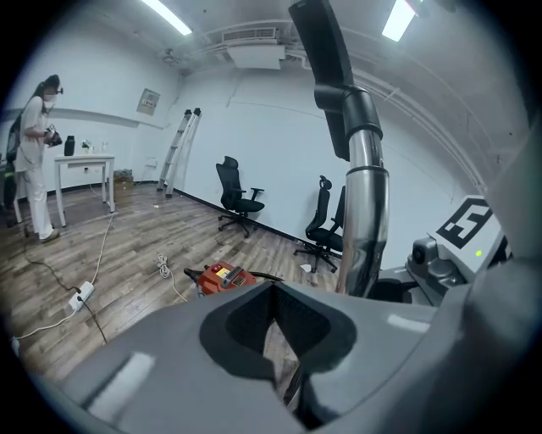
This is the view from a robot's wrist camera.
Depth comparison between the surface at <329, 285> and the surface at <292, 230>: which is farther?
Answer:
The surface at <292, 230>.
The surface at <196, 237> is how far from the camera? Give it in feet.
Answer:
4.6 feet or so.
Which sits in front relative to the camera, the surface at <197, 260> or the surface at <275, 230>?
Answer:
The surface at <197, 260> is closest.
